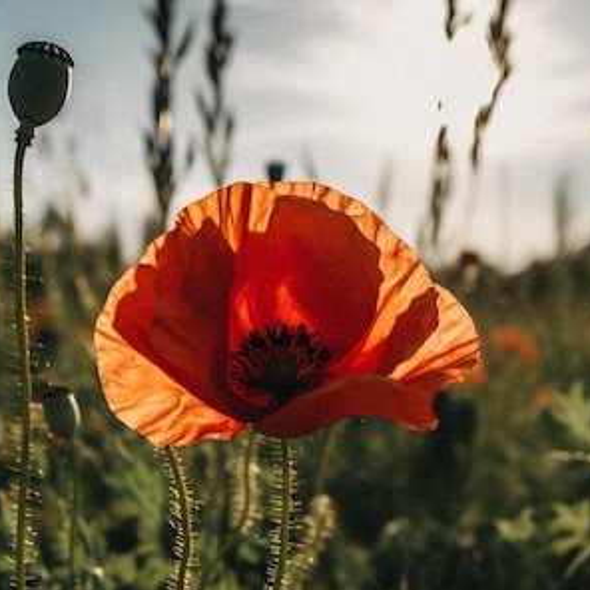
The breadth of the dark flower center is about 22 mm.
